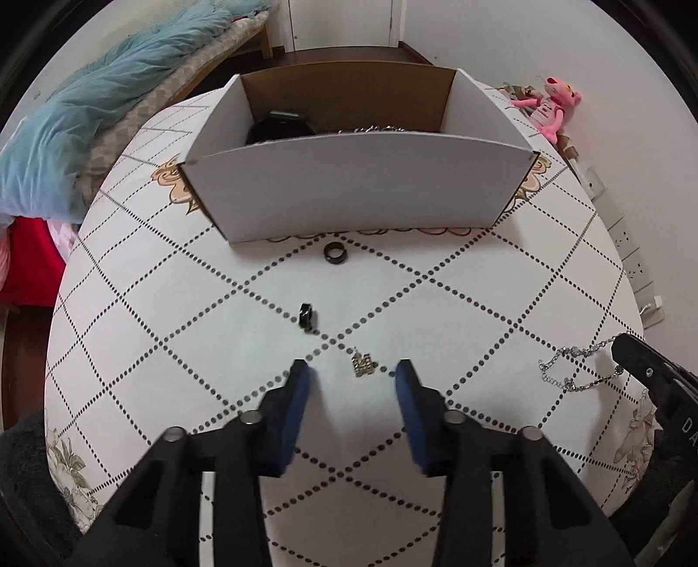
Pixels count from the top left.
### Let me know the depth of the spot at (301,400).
103 mm.

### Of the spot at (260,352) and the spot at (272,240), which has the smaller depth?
The spot at (260,352).

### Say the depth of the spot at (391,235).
158 mm.

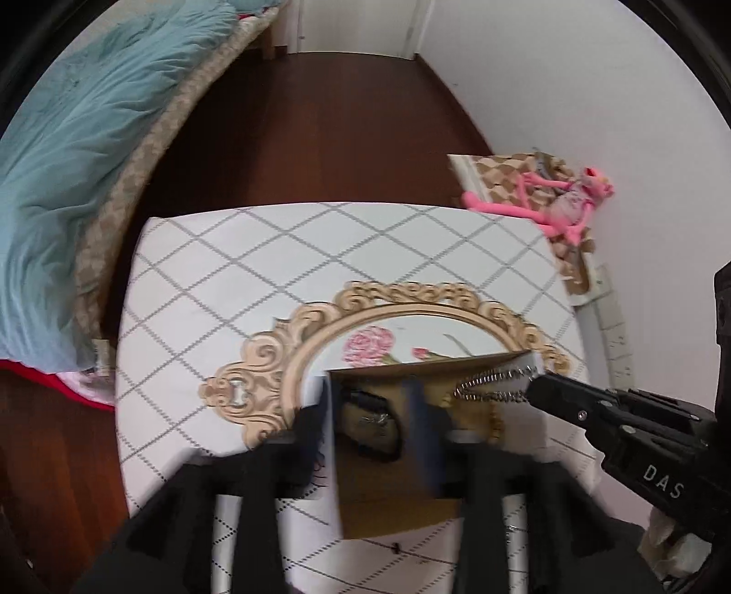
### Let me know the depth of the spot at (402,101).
1168 mm.

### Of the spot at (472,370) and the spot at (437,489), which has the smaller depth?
The spot at (437,489).

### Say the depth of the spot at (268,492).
61 mm.

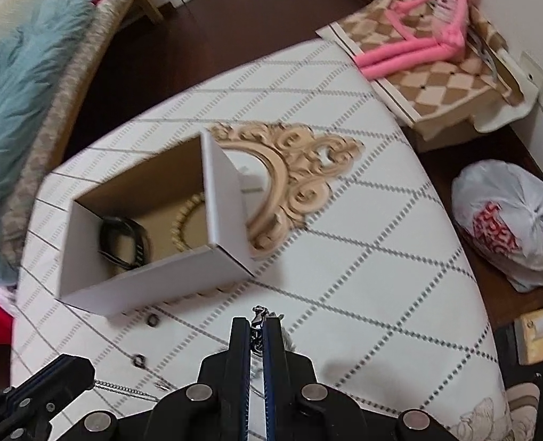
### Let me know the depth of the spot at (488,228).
474 mm.

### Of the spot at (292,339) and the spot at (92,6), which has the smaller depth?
The spot at (292,339).

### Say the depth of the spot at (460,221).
567 mm.

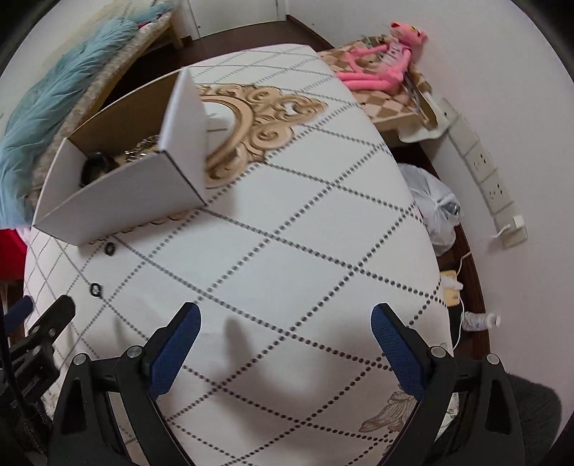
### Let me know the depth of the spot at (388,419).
107 mm.

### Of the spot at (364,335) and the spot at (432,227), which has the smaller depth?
The spot at (364,335).

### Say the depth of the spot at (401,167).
548 mm.

